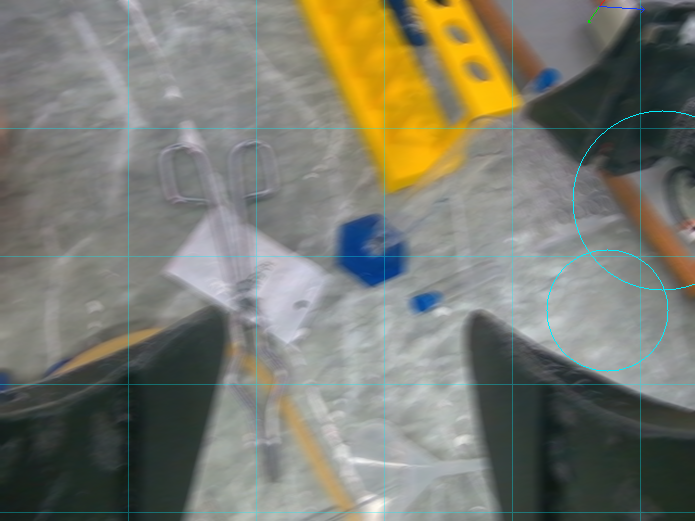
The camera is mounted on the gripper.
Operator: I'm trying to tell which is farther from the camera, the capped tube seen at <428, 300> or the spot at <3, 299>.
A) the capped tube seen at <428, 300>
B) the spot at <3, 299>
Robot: A
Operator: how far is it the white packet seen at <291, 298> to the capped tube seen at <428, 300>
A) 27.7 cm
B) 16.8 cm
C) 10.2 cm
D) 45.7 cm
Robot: C
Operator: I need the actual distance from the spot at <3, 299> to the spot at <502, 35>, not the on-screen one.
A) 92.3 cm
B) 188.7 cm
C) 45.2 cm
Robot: C
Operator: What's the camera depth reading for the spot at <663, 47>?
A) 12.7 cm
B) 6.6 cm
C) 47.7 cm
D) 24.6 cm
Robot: D
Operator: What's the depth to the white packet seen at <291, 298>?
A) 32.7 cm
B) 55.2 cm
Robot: A
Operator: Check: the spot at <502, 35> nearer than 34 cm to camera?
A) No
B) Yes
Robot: A
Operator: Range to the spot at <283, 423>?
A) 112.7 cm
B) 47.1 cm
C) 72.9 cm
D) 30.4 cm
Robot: D
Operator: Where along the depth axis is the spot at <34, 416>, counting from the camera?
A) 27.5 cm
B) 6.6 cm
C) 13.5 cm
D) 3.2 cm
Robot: B
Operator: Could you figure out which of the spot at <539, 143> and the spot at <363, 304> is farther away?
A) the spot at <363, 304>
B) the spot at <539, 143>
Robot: B
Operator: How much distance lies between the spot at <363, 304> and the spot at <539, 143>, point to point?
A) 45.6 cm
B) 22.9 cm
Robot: B
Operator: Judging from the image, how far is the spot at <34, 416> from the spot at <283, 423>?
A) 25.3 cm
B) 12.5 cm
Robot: A
